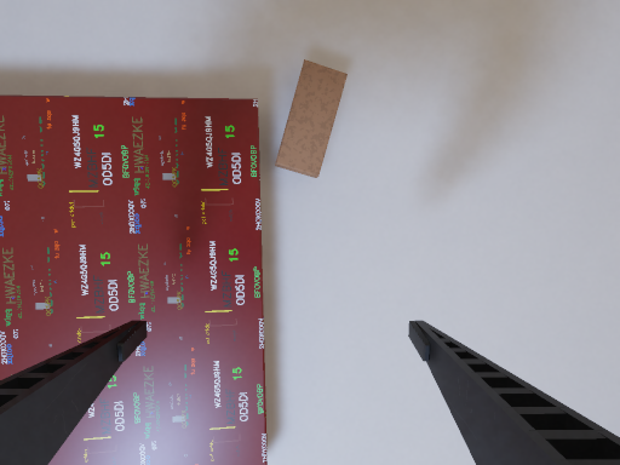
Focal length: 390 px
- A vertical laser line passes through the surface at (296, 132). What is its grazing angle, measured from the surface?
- 90 deg.
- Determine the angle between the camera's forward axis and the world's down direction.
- 8 deg.
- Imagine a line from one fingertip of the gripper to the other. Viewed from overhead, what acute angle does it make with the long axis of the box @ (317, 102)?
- 74 deg.
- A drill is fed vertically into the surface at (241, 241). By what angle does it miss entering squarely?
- 0 deg.
